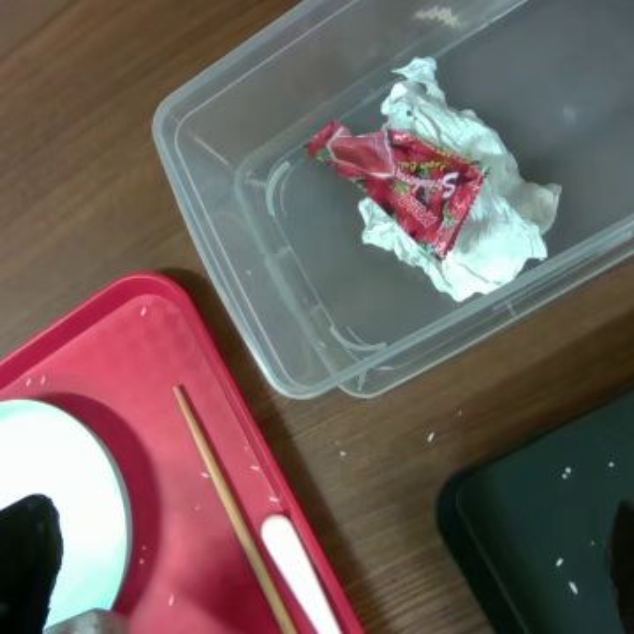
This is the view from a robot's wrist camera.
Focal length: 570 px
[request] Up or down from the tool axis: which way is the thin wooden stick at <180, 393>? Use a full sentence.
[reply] In the gripper's frame, pointing straight at the thin wooden stick at <180, 393> requires the gripper to move down.
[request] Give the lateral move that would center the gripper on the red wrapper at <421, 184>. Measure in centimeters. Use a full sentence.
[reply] The lateral shift required before the jaws line up with the red wrapper at <421, 184> is 4.9 centimetres to the right.
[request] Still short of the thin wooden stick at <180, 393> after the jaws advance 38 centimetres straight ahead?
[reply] No.
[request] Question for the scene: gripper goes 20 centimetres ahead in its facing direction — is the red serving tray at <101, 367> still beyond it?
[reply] Yes.
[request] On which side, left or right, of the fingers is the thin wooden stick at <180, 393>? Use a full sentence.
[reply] For alignment with the thin wooden stick at <180, 393>, the direction of travel is left.
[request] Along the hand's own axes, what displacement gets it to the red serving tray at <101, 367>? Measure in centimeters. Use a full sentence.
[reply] The TCP reaches the red serving tray at <101, 367> after a tool-frame translation of 17.3 centimetres to the left, 13.8 centimetres down and 29.3 centimetres forward.
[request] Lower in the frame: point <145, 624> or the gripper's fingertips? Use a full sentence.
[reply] Point <145, 624> is lower in the frame.
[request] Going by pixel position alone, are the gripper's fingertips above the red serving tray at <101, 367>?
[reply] No.
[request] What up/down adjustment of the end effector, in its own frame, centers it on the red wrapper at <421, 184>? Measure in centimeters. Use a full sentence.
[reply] The gripper's vertical error to the red wrapper at <421, 184>, expressed in its own frame, is 0.4 centimetres up.
